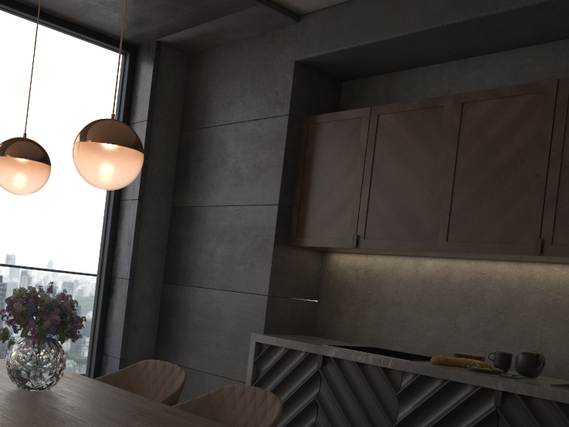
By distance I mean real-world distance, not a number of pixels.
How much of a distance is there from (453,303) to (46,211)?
2.90m

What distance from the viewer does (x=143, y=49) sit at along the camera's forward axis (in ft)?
17.6

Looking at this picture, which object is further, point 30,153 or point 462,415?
point 462,415

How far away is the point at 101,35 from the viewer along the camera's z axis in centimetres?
520

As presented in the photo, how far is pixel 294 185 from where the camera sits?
15.2 feet

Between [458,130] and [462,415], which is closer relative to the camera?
[462,415]

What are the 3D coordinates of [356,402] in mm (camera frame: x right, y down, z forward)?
(395, 1034, 3675)

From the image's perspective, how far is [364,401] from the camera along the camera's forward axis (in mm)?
3670

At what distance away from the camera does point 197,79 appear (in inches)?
211

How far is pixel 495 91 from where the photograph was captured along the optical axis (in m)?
3.71

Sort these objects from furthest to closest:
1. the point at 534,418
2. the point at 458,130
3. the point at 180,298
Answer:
the point at 180,298
the point at 458,130
the point at 534,418

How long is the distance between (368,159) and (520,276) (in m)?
1.12

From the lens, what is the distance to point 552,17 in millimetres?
3622

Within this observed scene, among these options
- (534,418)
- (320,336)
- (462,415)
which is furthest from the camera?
(320,336)

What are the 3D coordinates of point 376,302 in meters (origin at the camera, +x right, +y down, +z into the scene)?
(0.60, 0.58, 4.43)

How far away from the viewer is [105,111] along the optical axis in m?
5.25

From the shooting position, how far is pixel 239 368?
4519mm

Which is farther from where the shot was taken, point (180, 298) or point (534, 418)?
point (180, 298)

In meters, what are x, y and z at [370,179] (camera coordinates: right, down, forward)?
(0.52, -0.20, 4.19)

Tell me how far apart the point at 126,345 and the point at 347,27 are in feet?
8.90

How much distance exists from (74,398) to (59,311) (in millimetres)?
321

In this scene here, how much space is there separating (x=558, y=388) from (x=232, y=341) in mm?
2223

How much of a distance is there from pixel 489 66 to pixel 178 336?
2.80 metres
